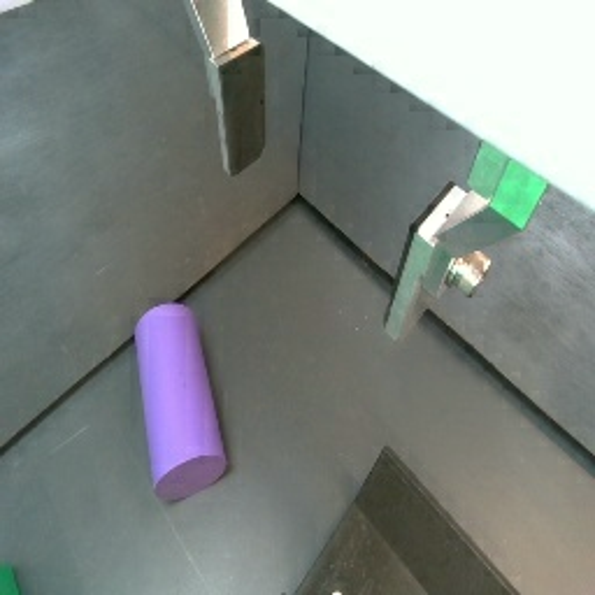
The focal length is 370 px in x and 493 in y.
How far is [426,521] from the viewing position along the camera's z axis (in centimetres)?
23.2

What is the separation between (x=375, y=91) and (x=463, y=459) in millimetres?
267

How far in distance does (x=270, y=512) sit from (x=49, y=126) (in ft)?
0.919

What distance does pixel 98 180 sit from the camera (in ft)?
0.993

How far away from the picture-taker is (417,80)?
0.247 feet

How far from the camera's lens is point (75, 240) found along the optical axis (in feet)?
0.970

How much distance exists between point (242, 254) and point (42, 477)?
220 mm

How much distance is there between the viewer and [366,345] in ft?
1.077

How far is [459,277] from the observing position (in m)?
0.108

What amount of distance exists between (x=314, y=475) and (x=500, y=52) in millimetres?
251

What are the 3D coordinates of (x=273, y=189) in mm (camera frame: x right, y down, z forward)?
(-19, -89, 391)

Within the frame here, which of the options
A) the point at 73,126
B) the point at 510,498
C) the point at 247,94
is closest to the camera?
the point at 247,94

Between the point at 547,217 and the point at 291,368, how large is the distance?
22.8 cm

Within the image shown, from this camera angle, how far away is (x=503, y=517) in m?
0.261

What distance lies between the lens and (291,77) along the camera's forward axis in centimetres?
39.5

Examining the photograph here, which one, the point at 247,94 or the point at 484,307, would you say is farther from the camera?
the point at 484,307

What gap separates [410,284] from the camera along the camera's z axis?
4.54 inches

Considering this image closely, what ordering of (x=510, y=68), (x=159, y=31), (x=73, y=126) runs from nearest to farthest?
(x=510, y=68), (x=73, y=126), (x=159, y=31)

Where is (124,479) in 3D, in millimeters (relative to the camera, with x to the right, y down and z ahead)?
(-125, 102, 272)

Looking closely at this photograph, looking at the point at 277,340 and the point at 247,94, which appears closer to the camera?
the point at 247,94

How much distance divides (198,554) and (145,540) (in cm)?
3.9

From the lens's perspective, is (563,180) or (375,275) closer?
(563,180)

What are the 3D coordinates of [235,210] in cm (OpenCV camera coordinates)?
(-5.5, -6.8, 36.9)
